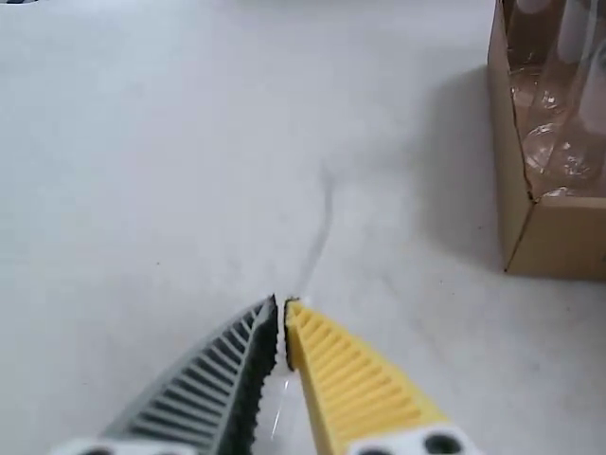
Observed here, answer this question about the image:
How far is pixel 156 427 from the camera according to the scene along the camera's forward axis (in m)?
0.084

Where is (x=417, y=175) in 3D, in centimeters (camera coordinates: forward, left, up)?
(24.1, -6.3, 2.9)

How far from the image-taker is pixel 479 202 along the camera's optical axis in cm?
22.3

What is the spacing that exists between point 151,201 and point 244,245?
77 millimetres

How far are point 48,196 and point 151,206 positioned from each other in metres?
0.083

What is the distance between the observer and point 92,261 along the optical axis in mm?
251

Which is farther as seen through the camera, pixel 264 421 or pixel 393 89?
pixel 393 89

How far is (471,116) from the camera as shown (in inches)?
10.14

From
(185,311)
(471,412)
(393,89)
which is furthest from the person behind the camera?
(393,89)

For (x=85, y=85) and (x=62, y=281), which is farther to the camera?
(x=85, y=85)

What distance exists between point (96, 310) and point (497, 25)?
0.276 m

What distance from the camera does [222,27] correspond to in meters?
0.370

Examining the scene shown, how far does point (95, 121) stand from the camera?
1.084 ft

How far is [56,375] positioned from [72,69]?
0.282 meters

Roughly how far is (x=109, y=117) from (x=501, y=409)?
320mm

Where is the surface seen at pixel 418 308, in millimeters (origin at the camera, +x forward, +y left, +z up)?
(196, -52, -37)

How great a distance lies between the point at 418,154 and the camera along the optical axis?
0.250 metres

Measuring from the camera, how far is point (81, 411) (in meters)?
0.200

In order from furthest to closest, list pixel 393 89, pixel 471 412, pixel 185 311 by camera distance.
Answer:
pixel 393 89, pixel 185 311, pixel 471 412

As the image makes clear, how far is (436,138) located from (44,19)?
430mm

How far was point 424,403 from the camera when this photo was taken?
0.299ft

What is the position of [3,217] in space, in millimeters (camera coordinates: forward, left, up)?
(290, 205, 7)
